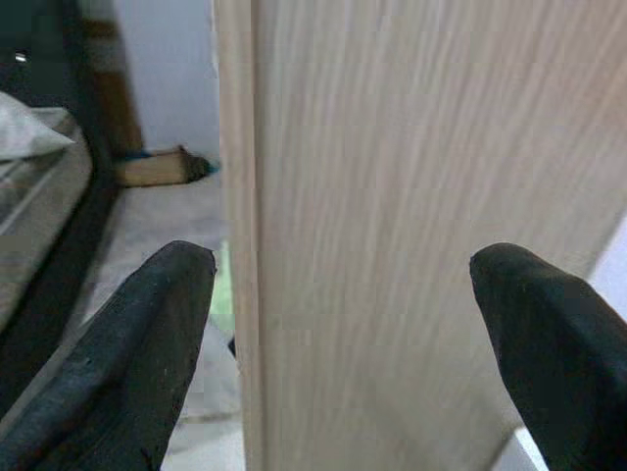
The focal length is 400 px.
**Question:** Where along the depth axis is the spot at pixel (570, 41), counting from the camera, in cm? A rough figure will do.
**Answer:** 19 centimeters

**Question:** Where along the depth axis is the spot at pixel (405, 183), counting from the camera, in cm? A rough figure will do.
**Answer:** 21 centimeters

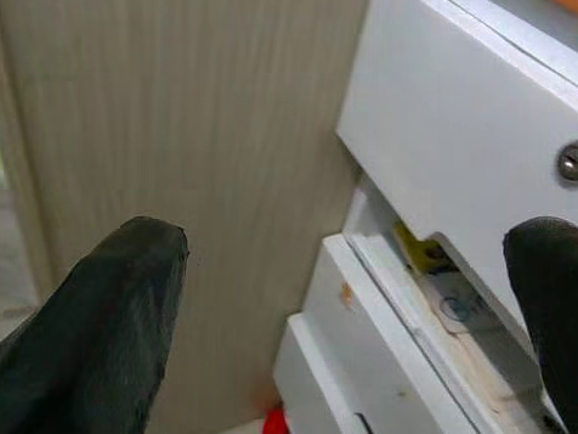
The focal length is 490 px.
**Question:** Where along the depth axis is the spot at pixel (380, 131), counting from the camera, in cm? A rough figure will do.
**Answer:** 38 centimeters

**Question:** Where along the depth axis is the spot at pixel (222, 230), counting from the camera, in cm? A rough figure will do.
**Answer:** 47 centimeters

